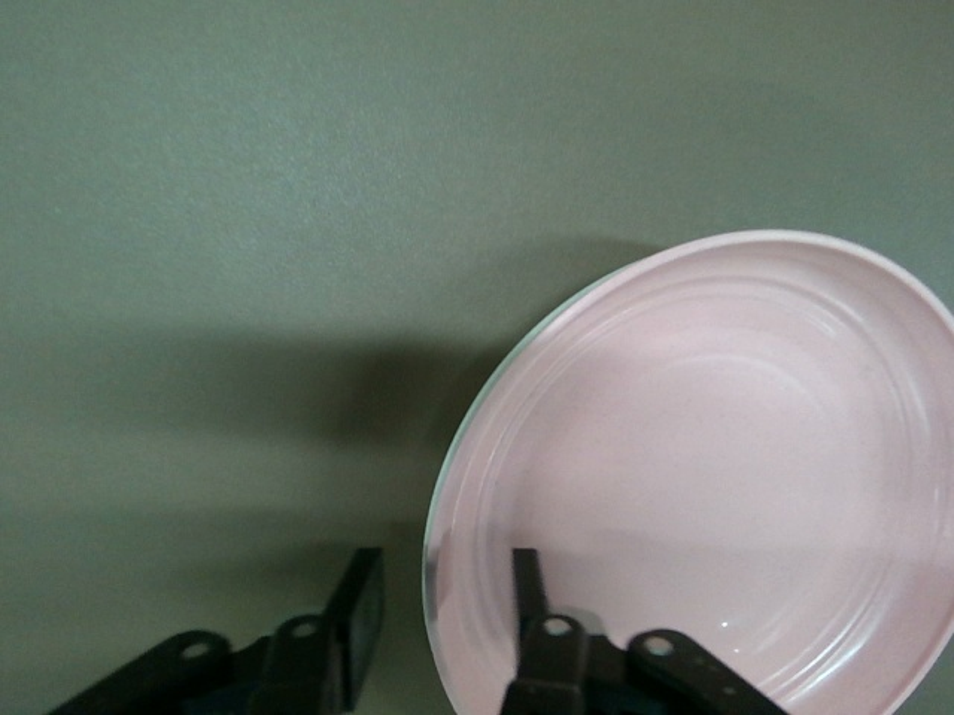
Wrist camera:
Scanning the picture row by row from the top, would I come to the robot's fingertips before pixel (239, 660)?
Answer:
Yes.
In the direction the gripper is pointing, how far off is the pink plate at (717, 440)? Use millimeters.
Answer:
The fingertips would come level with the pink plate at (717, 440) after a forward move of 39 millimeters.
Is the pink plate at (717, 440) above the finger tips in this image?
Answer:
Yes.
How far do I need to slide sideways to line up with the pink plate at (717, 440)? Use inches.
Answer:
The TCP must translate sideways to align with the pink plate at (717, 440), by 4 inches right.
